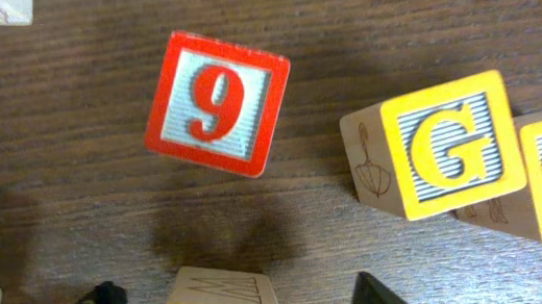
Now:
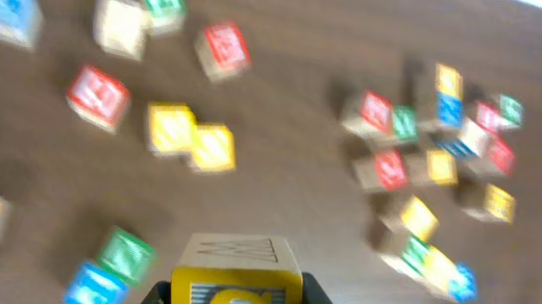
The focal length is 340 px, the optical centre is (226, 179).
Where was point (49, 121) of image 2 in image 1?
[120, 186]
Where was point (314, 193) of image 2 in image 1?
out of view
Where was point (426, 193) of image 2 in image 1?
out of view
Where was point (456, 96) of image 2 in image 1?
out of view
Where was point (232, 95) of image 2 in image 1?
out of view
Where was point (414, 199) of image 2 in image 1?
out of view
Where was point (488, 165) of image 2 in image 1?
out of view
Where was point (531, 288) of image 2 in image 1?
out of view
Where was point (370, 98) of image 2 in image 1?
out of view
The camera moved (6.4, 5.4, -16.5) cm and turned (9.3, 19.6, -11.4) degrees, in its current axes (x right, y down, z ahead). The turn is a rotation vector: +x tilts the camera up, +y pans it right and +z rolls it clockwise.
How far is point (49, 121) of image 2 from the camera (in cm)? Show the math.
In image 1: (120, 186)
Lens distortion: small
Without the rotation = (120, 186) rotated by (-9.3, -19.6, 11.4) degrees = (-37, 210)
Shift in y = 210 - 121 = 89 px
Pixels from centre = 210 - 179 = 31 px
Depth = (focal length * move down - pixels from centre * move ahead) / shift = (340 * 5.4 - 31 * (-16.5)) / 89 = (1836 - (-511.5)) / 89 = 2347.5 / 89 = 26.4 cm
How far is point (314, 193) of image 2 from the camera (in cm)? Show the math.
In image 1: out of view, so can't triangulate
Estimated depth ≈ 33.3 cm
